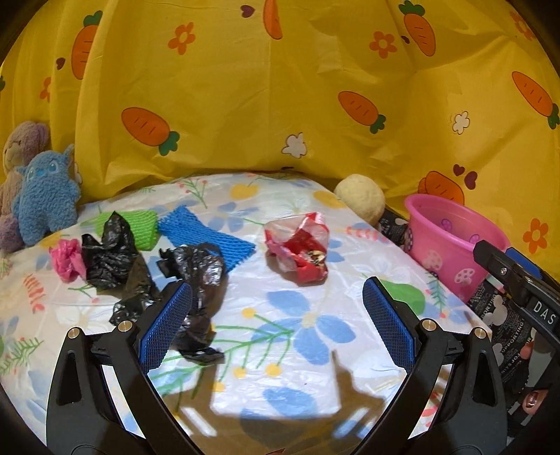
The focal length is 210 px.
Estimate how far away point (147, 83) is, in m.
0.339
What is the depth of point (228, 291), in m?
0.232
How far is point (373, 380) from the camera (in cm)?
14.0
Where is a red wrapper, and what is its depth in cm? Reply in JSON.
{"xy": [298, 240], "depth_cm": 23.9}
